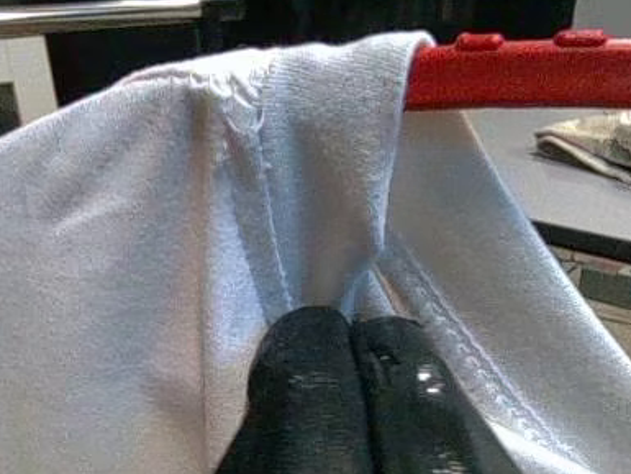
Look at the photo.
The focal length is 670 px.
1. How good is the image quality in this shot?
The image is somewhat grainy, but the main subject is still clear enough to make out.
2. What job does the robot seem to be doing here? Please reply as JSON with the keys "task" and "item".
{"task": "handling a garment on a hanger", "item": "white garment"}
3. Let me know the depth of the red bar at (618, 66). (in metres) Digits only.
0.093
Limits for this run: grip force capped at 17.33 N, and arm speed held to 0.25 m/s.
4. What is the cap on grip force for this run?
The grip force is capped at 17.33 N.
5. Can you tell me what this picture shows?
Two black gripper fingers are at a piece of white fabric that hangs from a red hanger, with tables or counters in the background.
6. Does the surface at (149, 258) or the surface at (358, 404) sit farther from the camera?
surface at (149, 258)
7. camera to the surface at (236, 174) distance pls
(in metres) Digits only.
0.096
